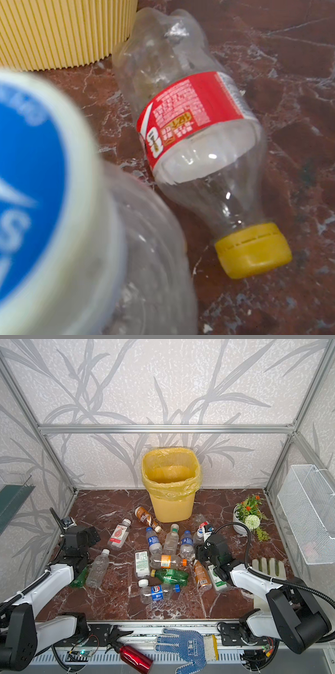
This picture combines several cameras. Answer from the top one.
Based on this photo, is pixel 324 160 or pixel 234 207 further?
pixel 324 160

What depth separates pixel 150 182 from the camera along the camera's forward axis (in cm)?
20.5

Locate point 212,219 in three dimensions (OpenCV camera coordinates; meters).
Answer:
(0.021, 0.025, 0.163)

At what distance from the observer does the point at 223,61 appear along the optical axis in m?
0.26

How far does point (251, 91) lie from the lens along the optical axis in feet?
0.82

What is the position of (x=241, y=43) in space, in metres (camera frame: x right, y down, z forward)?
(0.056, -0.096, 0.273)

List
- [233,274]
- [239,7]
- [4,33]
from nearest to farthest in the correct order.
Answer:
[233,274], [4,33], [239,7]

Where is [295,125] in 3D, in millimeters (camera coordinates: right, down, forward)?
(82, -27, 239)

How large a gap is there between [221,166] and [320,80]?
14.1cm

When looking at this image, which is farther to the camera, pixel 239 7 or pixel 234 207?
pixel 239 7

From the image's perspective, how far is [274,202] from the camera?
0.690ft

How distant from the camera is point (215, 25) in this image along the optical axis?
11.05 inches

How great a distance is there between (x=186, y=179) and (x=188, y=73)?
0.183 ft

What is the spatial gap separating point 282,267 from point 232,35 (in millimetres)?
179

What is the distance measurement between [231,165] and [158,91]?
0.06 m

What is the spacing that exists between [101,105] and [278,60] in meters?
0.14

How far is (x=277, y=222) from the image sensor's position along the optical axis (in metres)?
0.20

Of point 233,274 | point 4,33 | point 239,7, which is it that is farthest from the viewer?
point 239,7

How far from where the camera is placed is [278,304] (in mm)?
183

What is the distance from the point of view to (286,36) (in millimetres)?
279

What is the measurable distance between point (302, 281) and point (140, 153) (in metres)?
0.12

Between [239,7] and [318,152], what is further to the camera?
[239,7]

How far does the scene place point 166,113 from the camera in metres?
0.17
